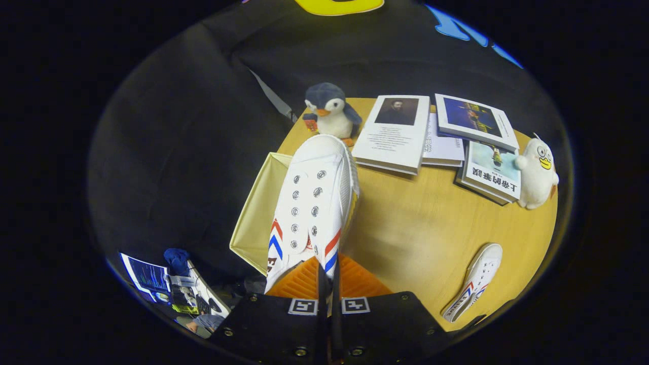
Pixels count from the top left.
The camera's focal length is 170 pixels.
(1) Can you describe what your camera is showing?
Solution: A white shoe with red and blue stripes is at my gripper's orange fingers, over a wood-coloured table with another shoe, some books, plush toys and a pale box.
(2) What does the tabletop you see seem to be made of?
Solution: It seems to be made of light-coloured wood or a wood-look material.
(3) Could you tell me how far apart the spot located at (x=431, y=228) and the white canvas shoe located at (x=314, y=203) really are?
Solution: 31.9 cm
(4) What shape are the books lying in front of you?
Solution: The books are rectangular.
